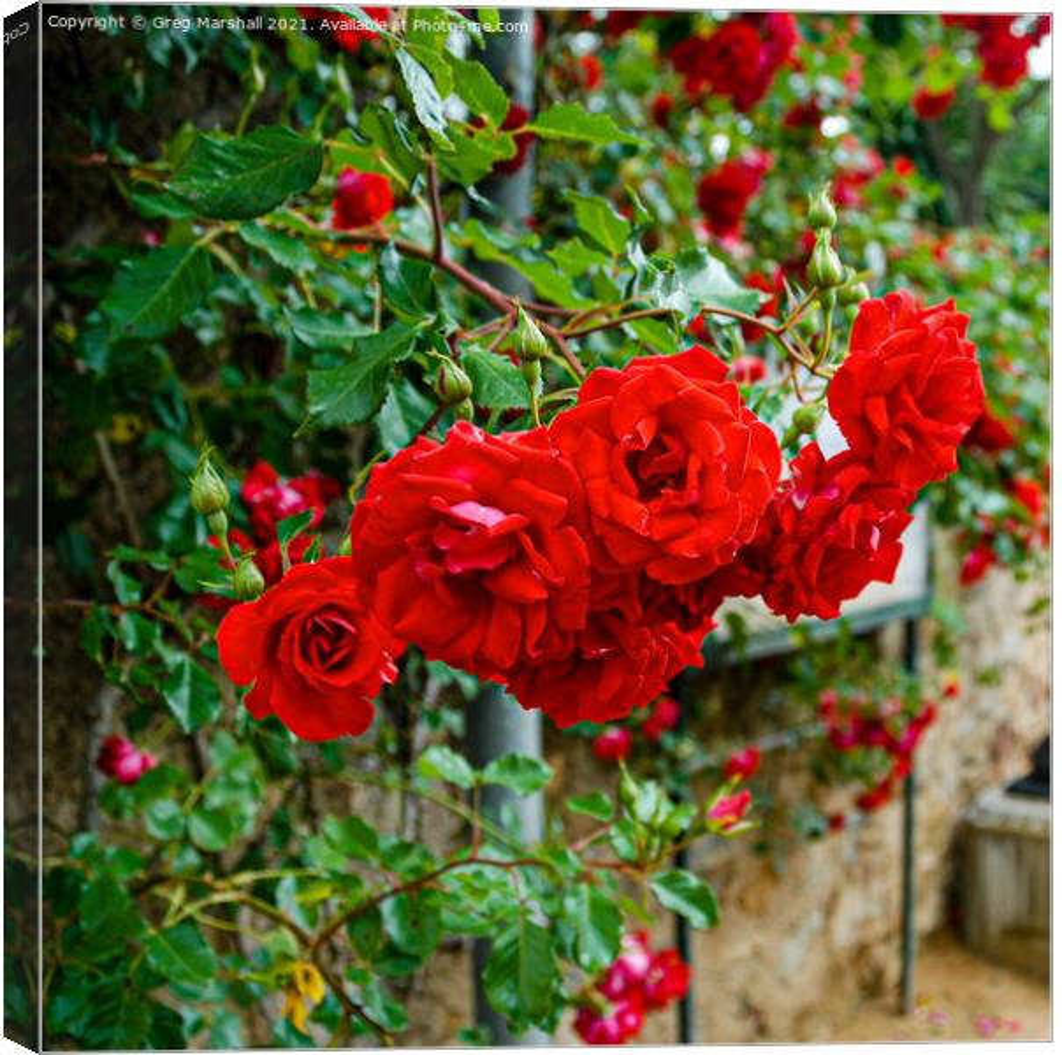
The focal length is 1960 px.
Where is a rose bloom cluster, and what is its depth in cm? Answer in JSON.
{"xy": [614, 531], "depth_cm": 65.3}
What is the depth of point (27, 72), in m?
0.96
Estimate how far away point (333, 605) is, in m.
0.69
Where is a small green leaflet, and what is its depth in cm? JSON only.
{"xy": [247, 173], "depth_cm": 79.5}
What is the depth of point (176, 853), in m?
1.12
